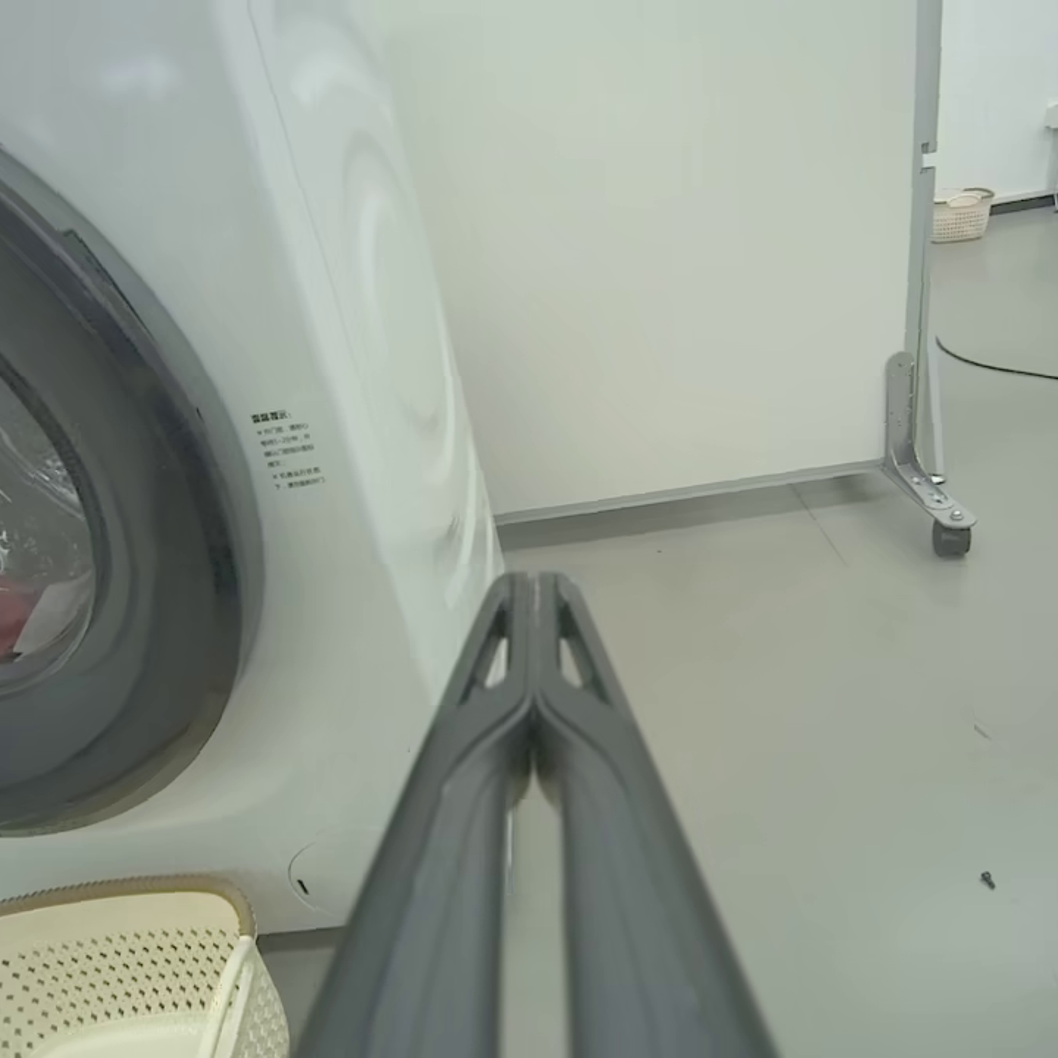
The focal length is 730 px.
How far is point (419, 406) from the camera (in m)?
0.57
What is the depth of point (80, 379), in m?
0.35
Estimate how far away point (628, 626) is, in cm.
94.5
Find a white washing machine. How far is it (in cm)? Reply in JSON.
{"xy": [37, 563], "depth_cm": 51.5}
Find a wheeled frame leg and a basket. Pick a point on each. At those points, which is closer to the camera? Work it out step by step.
Wheeled frame leg: at (905, 472), depth ~ 100.6 cm
Basket: at (109, 967), depth ~ 57.1 cm
Comparison: 57.1 < 100.6
Closer to the camera: basket
